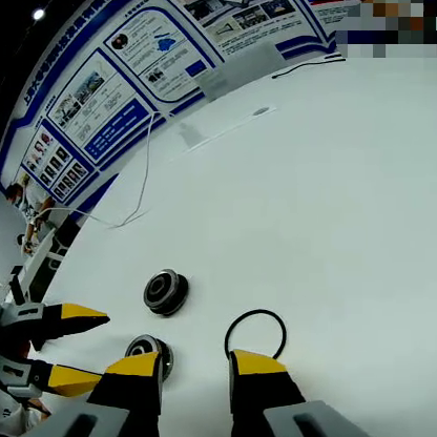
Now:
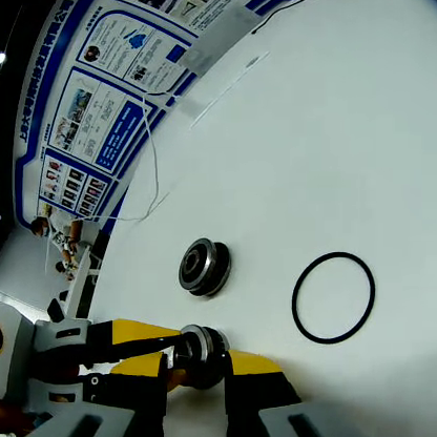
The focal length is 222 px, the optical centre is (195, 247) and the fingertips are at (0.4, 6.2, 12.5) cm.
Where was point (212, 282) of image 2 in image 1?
[170, 306]
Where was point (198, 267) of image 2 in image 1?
[161, 292]
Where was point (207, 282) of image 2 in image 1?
[166, 305]
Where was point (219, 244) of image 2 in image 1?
[181, 276]
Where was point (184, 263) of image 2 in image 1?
[150, 285]
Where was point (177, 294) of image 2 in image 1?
[138, 307]
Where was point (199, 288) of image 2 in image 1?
[158, 308]
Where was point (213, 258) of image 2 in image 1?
[175, 288]
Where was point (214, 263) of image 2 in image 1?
[175, 292]
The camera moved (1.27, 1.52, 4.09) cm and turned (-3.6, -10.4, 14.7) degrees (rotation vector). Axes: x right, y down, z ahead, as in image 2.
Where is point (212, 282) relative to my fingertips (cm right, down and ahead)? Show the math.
Same point in image 1: (170, 306)
Lens distortion: too large to triangulate
Depth ≈ 15.3 cm
Right of the camera = (x - centre x) * depth / focal length = (212 - 195) * 15.3 / 222 = 1.2 cm
Down from the camera = (y - centre y) * depth / focal length = (282 - 247) * 15.3 / 222 = 2.4 cm
From the fingertips = (right, down, depth) - fingertips = (1.2, 2.4, 15.3) - (0.4, 6.2, 12.5) = (0.8, -3.8, 2.8) cm
Is that point where the fingertips would close? no
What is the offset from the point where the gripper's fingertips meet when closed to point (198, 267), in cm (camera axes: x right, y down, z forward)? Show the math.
Same point in image 1: (161, 292)
Lens distortion: small
With the camera's turn undone = (161, 292) rotated by (3.6, 10.4, -14.7) degrees = (212, 279)
Disparity in x = 212 - 198 = 14 px
Pixels from centre = 212 - 195 = 17 px
Depth = (focal length * move right - pixels from centre * move ahead) / disparity = (222 * 1.27 - 17 * 4.09) / 14 = (281.94 - 69.53) / 14 = 212.41 / 14 = 15.2 cm
Right of the camera = (x - centre x) * depth / focal length = (198 - 195) * 15.2 / 222 = 0.2 cm
Down from the camera = (y - centre y) * depth / focal length = (267 - 247) * 15.2 / 222 = 1.4 cm
From the fingertips = (right, down, depth) - fingertips = (0.2, 1.4, 15.2) - (0.4, 6.2, 12.5) = (-0.2, -4.8, 2.7) cm
Is that point where the fingertips would close? no
